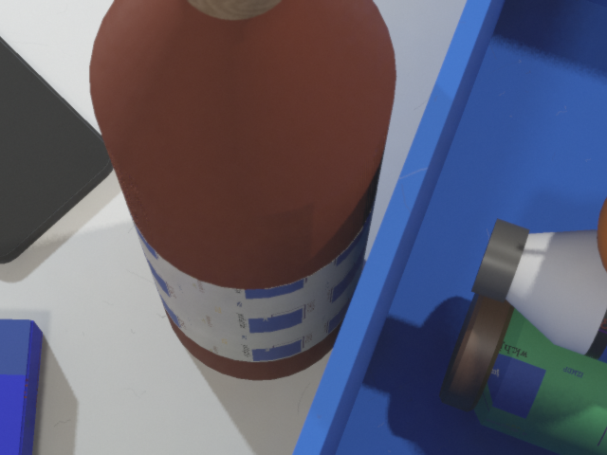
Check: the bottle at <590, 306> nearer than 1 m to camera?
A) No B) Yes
B
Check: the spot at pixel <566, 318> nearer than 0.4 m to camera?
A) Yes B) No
B
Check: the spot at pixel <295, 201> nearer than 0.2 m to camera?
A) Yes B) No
B
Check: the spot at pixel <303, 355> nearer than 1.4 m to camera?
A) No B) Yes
B
